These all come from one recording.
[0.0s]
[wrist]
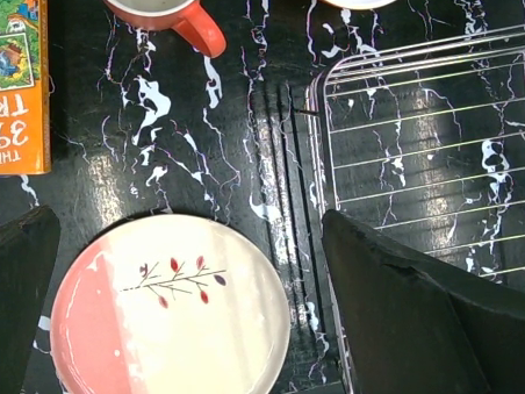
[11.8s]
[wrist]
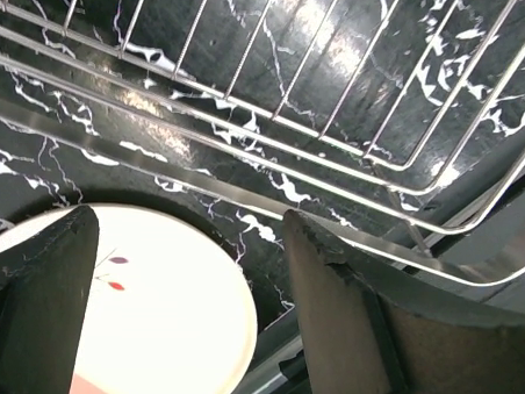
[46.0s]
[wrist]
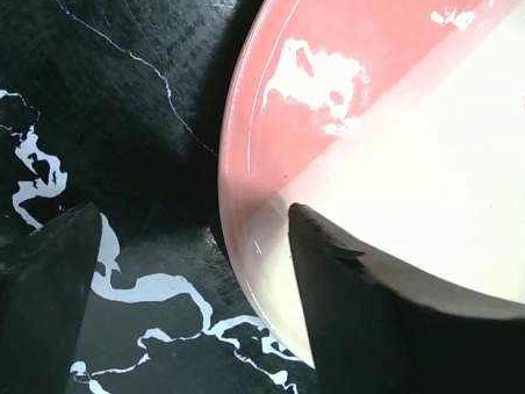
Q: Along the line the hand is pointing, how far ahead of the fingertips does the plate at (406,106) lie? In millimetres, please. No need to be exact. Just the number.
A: 33
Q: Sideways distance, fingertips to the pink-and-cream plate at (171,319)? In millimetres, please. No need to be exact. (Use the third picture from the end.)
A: left by 22
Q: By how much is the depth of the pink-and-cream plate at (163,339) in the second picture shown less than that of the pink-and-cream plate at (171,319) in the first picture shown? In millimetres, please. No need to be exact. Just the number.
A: 72
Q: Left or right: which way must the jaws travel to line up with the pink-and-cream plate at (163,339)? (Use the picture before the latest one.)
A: left
